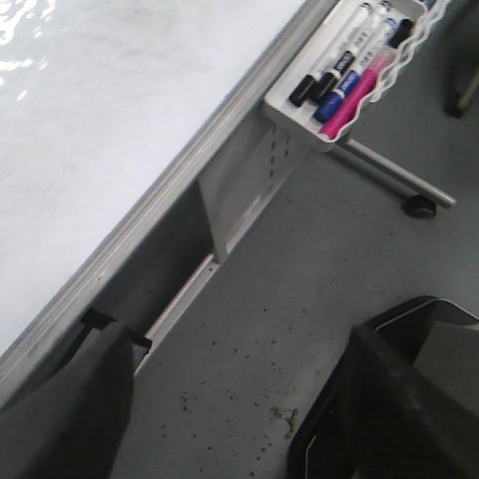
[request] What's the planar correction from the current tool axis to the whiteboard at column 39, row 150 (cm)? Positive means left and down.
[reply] [9.8, -1.7]
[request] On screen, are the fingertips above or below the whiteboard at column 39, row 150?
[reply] below
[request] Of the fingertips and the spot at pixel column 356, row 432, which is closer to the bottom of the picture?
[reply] the spot at pixel column 356, row 432
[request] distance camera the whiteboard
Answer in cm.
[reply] 24.8
